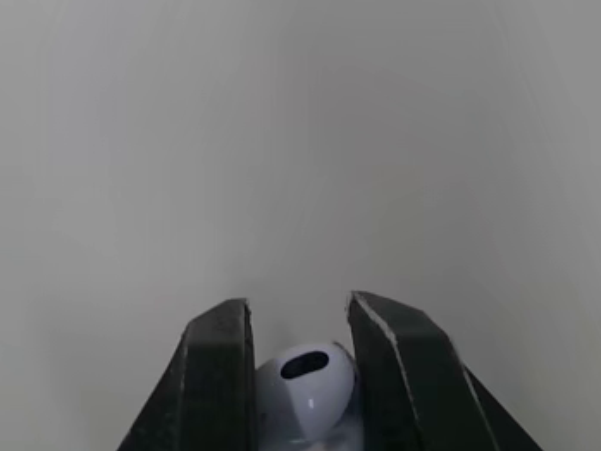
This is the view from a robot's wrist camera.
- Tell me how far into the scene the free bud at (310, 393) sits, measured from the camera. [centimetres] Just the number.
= 8.4
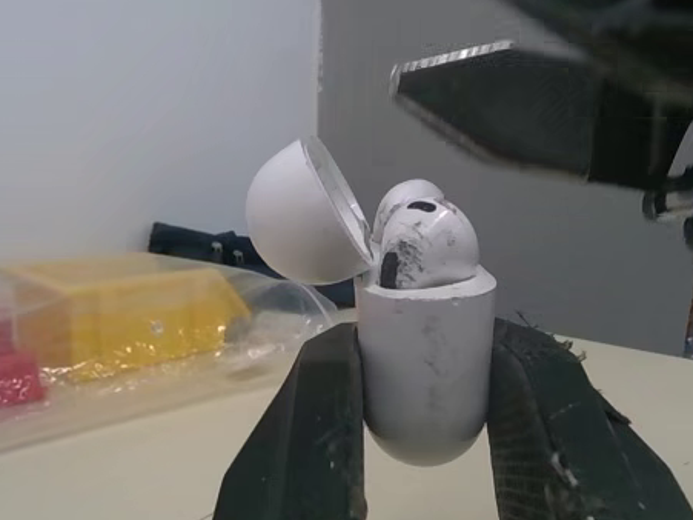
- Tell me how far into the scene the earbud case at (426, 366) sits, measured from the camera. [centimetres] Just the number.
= 7.9
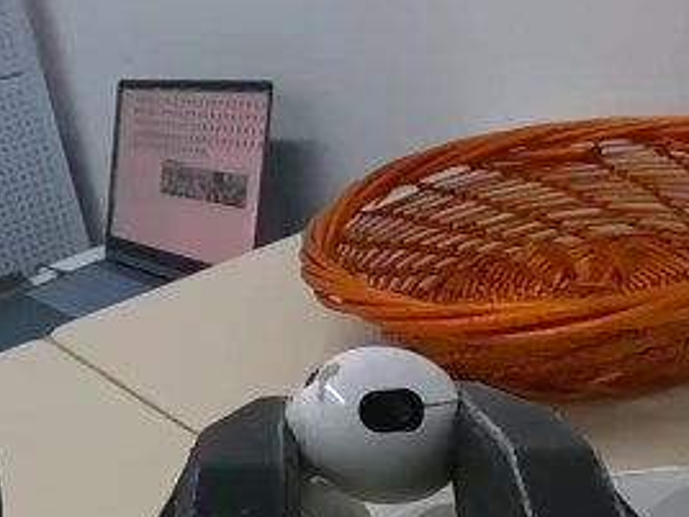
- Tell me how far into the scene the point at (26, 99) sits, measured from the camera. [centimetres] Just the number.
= 149.1
